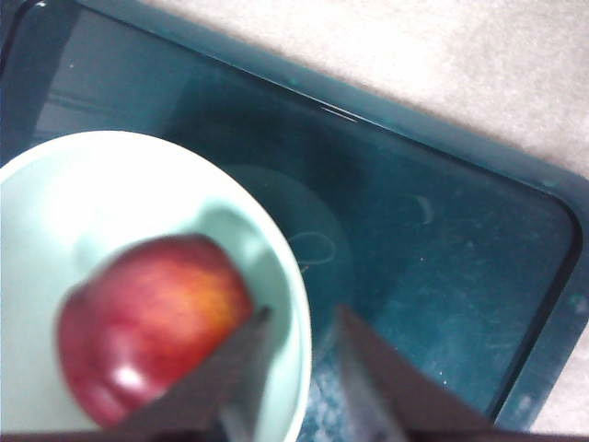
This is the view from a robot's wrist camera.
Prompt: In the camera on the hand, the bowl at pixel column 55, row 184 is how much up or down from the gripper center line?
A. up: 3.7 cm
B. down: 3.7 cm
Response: A

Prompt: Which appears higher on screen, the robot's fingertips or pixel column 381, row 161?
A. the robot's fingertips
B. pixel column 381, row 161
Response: B

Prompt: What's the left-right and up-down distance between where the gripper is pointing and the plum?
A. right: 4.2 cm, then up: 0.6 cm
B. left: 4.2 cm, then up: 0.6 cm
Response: B

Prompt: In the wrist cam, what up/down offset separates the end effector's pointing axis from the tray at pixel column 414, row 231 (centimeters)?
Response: Up: 1.2 cm.

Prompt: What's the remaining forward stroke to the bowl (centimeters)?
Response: 1.7 cm.

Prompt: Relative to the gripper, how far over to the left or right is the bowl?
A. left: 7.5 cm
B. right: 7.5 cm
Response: A

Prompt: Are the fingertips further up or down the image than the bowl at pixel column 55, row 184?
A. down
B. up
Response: A

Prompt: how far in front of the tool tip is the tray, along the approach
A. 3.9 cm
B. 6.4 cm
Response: A

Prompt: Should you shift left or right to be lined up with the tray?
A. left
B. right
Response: B

